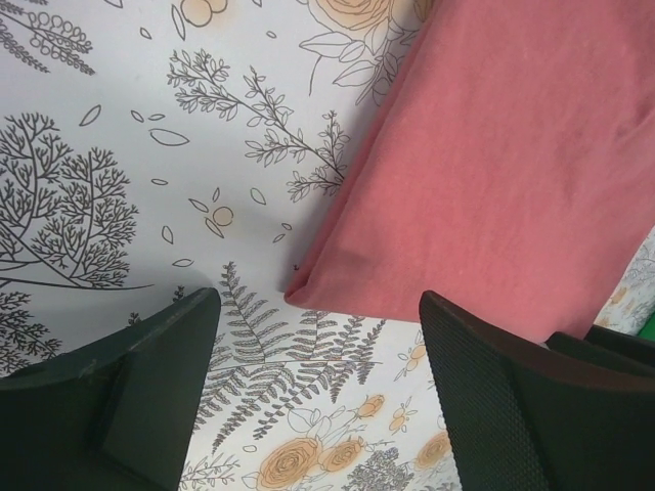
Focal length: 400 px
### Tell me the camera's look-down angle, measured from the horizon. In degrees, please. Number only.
49

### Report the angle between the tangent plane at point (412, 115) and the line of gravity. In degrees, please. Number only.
87

